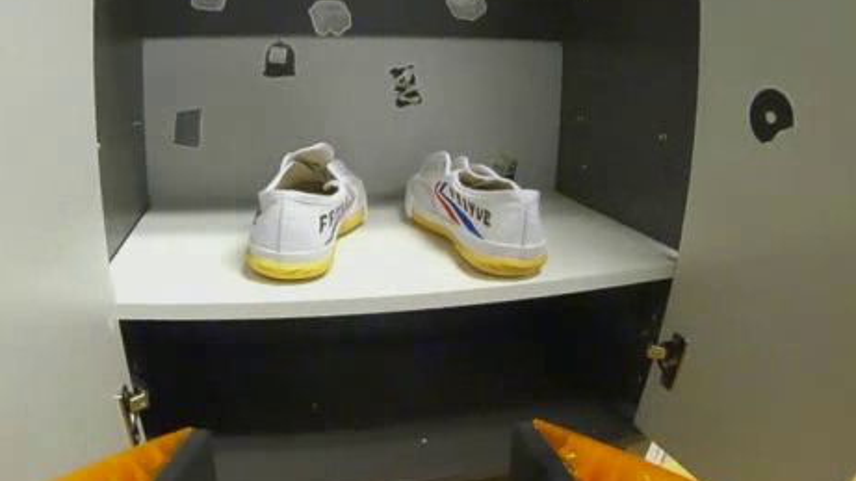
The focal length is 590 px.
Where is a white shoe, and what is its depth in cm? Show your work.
Position in the image: (309, 203)
Opposite edges: (264, 187), (336, 240)
Span in the image = sqrt((336 - 264)^2 + (240 - 187)^2) = 89 px
Real span ≈ 7.0 cm
Distance from the camera = focal length * real span / span in the image = 590 * 7.0 / 89 = 46.4 cm
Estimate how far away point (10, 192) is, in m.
0.223
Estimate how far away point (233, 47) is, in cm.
60.8
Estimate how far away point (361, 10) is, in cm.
62.8
